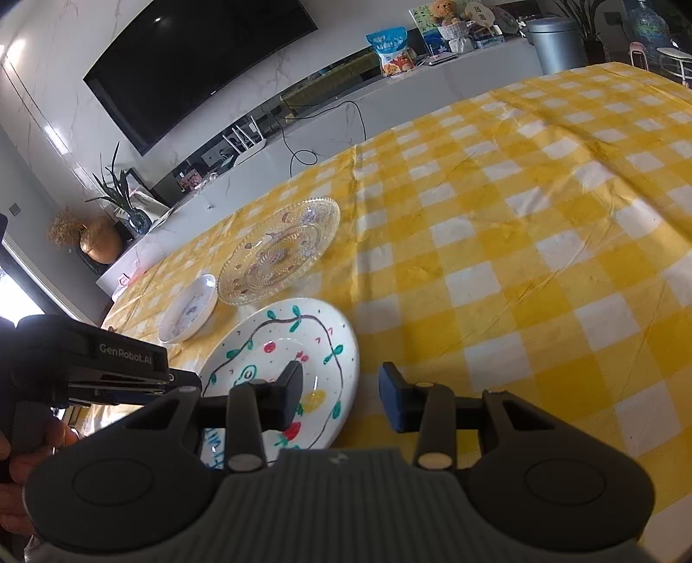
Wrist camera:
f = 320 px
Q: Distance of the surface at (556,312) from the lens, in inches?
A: 5.5 inches
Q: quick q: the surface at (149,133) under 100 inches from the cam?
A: yes
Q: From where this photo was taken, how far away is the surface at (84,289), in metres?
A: 1.967 metres
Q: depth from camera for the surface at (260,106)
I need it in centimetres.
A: 146.4 centimetres
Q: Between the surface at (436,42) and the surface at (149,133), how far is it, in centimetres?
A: 157.4 centimetres
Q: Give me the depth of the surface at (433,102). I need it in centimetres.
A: 122.2 centimetres
